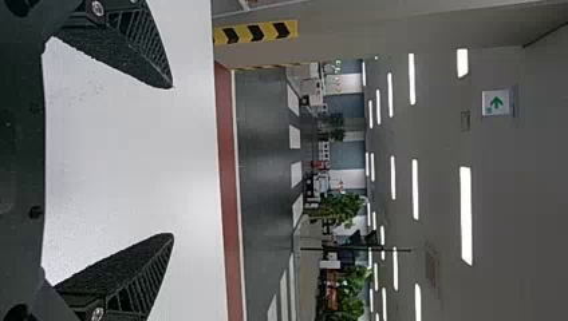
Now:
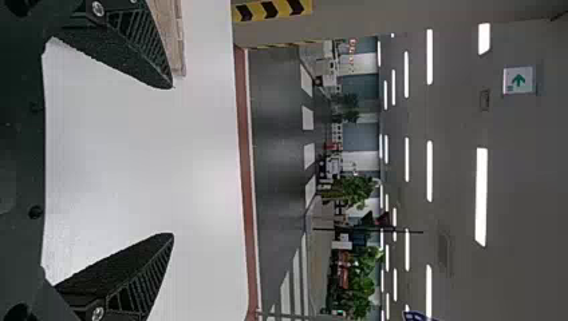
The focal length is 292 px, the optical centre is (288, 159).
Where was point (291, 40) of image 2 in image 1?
[277, 62]
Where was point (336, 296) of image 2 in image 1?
[325, 318]
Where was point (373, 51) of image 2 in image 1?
[357, 72]
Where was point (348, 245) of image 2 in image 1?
[337, 264]
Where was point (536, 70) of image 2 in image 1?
[512, 93]
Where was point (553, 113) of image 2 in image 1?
[530, 134]
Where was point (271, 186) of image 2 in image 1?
[257, 206]
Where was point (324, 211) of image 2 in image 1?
[312, 231]
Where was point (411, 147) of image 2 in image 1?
[397, 166]
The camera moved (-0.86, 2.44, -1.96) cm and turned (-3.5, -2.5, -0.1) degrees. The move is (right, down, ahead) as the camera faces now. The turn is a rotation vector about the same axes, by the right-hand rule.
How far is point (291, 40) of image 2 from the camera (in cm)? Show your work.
In image 1: (277, 62)
Lens distortion: small
Corrected for the turn = (277, 62) rotated by (3.5, 2.5, 0.1) degrees = (290, 42)
Parallax in y = 42 − 40 = 2 px, too small to triangulate
Depth ≈ 270.4 cm
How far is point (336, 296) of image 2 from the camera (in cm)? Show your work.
In image 1: (325, 318)
Lens distortion: small
Corrected for the turn = (325, 318) rotated by (3.5, 2.5, 0.1) degrees = (336, 297)
Parallax in y = 297 − 296 = 1 px, too small to triangulate
Depth ≈ 1089.1 cm
